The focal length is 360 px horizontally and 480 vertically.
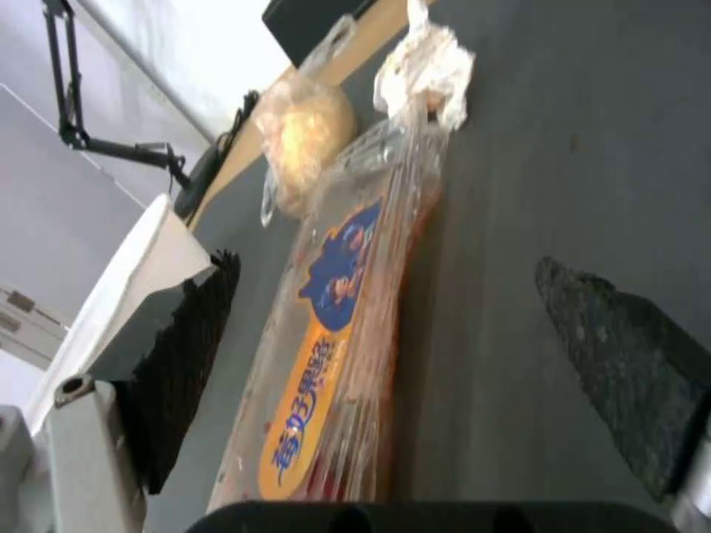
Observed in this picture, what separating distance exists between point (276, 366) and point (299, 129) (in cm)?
16.8

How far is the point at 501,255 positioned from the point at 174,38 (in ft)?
2.94

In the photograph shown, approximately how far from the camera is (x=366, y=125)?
0.34m

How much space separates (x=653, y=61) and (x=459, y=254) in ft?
0.35

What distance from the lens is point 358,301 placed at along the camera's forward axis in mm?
177

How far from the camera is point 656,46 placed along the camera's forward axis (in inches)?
6.48

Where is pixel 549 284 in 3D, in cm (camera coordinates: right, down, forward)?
(6.3, 0.4, 11.8)

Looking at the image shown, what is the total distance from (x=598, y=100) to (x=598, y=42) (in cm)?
3.4

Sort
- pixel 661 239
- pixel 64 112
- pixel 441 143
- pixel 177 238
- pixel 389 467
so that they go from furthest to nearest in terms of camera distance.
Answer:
pixel 64 112, pixel 177 238, pixel 441 143, pixel 389 467, pixel 661 239

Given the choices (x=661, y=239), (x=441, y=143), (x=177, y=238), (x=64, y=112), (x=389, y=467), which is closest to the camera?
(x=661, y=239)

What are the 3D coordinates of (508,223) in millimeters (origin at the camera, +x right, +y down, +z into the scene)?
(74, -17, 177)

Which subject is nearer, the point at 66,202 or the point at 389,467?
the point at 389,467

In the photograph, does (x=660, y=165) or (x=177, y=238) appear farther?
(x=177, y=238)

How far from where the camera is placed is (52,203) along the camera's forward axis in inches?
36.65

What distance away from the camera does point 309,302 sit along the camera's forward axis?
0.20 meters

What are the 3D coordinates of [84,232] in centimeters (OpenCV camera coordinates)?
(-73.6, -7.4, 97.0)

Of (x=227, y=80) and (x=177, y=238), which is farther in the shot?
(x=227, y=80)

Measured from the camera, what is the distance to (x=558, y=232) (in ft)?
0.51

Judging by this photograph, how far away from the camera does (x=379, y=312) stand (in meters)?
0.17

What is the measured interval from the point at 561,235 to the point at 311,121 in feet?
0.72

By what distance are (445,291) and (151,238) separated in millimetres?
273

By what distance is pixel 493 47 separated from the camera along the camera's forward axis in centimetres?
25.2

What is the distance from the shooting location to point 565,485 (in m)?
0.12
